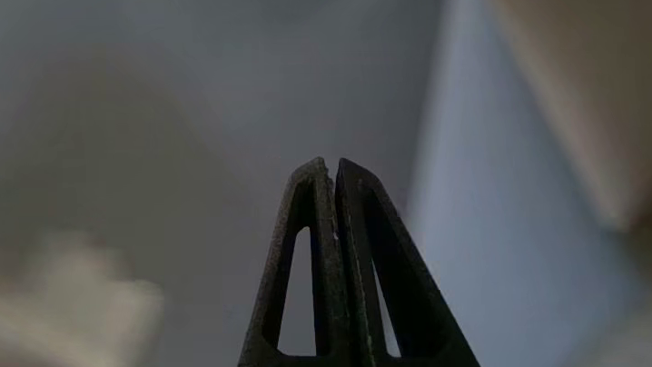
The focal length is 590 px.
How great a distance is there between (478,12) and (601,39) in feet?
1.030

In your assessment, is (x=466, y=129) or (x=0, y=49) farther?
(x=466, y=129)

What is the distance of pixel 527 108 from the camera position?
0.801 m

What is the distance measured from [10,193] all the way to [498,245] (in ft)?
2.169

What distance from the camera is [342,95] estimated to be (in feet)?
2.267

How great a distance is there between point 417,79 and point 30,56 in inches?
16.95

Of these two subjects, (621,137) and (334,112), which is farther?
(621,137)

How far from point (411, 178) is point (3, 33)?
19.66 inches

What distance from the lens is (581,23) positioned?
885 mm

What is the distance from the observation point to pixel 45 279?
0.673 meters

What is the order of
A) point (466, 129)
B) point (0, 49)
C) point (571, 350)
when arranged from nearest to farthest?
1. point (0, 49)
2. point (466, 129)
3. point (571, 350)

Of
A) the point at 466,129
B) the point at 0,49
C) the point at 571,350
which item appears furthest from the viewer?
the point at 571,350

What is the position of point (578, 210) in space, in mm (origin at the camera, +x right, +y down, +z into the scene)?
(388, 42, 928)

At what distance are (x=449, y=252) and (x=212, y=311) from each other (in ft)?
1.123

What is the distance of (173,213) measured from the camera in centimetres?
70.0

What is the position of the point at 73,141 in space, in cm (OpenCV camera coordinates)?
(-27.6, -4.6, 61.8)

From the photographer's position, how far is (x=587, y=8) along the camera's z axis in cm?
88.0

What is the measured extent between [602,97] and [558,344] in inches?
16.96

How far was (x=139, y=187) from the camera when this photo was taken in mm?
665

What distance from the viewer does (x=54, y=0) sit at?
21.97 inches

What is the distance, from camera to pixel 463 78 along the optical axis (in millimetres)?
739

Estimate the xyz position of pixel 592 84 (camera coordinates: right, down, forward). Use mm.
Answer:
(414, -155, 943)
